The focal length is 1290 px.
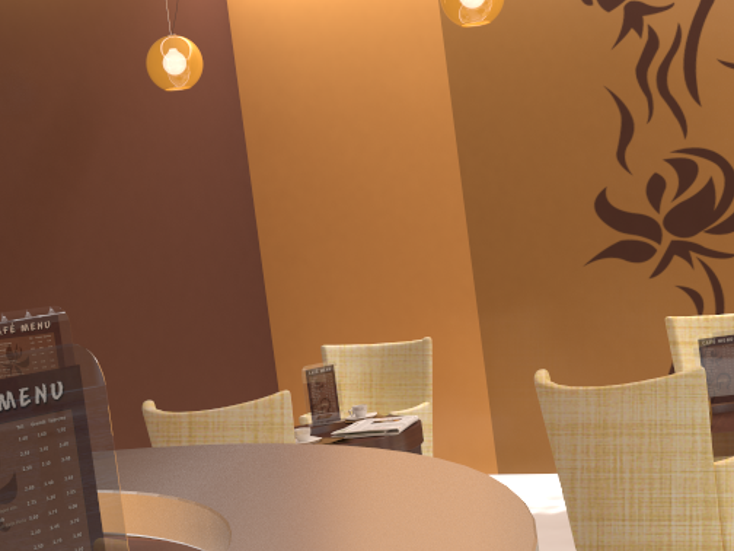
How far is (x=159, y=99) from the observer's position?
7675mm

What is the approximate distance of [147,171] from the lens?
752 centimetres

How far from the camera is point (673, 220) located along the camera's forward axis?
6.90 m

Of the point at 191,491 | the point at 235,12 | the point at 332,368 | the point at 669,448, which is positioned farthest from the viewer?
the point at 235,12

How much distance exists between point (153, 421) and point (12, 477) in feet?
13.4

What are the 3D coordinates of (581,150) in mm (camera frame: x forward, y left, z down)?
(7138, -1194, -691)

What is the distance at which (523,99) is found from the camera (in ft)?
23.9

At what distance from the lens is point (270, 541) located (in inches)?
85.6

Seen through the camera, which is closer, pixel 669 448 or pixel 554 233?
pixel 669 448

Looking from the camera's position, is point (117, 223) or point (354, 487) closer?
point (354, 487)

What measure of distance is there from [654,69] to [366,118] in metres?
1.84

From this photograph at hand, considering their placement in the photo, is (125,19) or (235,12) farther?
(235,12)

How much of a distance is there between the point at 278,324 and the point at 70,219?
185cm

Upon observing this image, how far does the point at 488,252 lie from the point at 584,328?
0.73 m

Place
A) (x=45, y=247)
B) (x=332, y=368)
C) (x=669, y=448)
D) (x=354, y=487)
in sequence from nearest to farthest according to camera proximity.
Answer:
(x=354, y=487)
(x=669, y=448)
(x=332, y=368)
(x=45, y=247)

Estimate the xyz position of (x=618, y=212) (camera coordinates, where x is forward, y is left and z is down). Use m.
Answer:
(7.06, -1.38, -0.35)

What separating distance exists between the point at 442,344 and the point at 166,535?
5.05 metres

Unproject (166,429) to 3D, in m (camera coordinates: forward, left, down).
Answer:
(5.28, 0.81, 0.62)

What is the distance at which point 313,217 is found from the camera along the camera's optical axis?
8.13 metres

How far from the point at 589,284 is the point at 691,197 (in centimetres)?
76

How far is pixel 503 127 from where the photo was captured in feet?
24.2

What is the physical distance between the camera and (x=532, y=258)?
736 cm

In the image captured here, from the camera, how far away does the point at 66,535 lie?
1356mm
